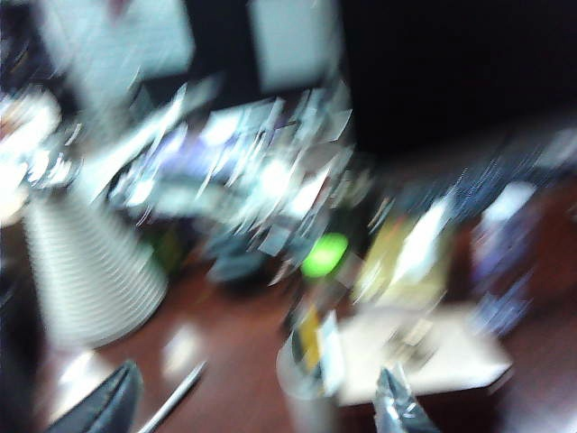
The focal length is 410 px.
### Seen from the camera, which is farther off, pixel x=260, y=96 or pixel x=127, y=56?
Pixel x=127, y=56

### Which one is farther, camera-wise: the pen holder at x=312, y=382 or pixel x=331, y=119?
Pixel x=331, y=119

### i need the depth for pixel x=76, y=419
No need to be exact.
About 3 in

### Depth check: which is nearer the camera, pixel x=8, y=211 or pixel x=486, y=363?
Pixel x=486, y=363

